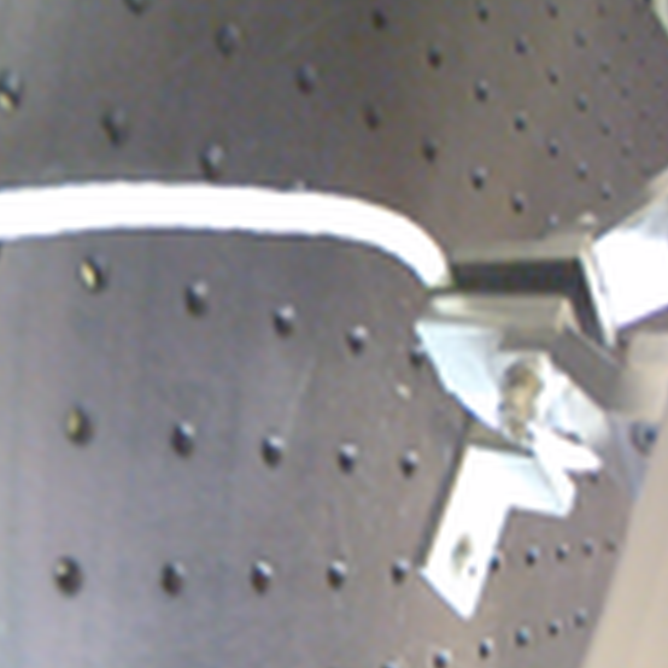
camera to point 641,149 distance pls 0.309 metres.
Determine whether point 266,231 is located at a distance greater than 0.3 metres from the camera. No.
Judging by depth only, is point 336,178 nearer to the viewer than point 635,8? Yes.
